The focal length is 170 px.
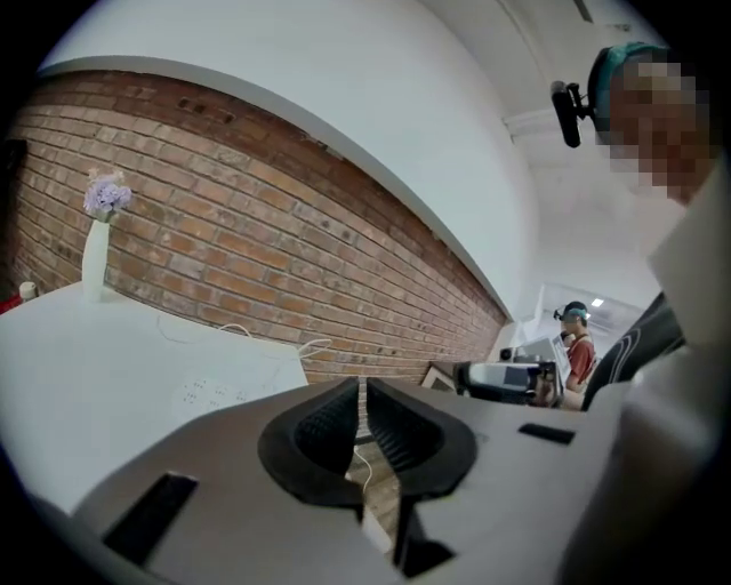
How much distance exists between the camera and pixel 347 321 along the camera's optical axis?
0.710m

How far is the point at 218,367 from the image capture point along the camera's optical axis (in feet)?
1.062

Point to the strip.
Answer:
(210,395)

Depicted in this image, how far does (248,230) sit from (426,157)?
0.685 meters

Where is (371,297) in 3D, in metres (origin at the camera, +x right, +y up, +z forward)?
(0.024, -0.021, 0.745)

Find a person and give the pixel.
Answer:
(569, 339)

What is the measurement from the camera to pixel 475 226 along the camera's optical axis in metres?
0.816

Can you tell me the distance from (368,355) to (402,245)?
1.820 feet

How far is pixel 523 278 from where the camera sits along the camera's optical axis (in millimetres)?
1666

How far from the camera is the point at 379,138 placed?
43.8 centimetres

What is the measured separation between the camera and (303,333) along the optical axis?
0.620m

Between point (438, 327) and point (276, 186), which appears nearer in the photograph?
point (276, 186)

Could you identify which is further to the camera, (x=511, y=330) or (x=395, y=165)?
(x=511, y=330)

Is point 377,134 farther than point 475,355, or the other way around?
point 475,355

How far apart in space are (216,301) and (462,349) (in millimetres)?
1718

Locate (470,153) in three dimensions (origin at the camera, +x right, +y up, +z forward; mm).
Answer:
(544, 731, 678)

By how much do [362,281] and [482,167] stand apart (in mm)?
972

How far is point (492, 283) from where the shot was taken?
3.643 ft

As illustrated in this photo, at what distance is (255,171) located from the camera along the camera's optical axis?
41.0cm
